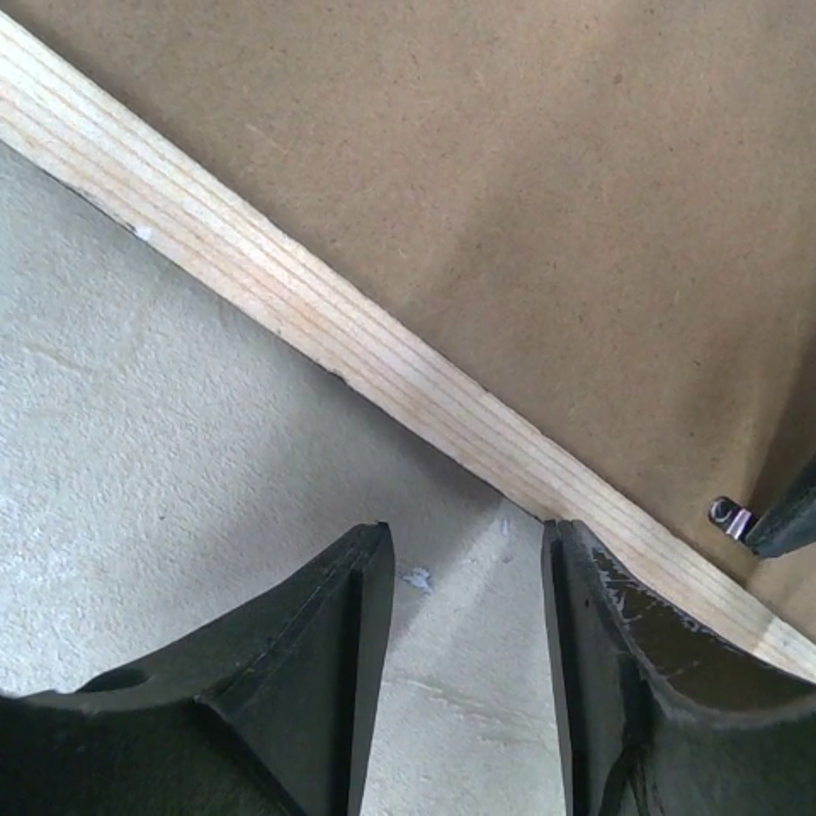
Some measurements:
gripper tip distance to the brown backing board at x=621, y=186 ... 3 in.
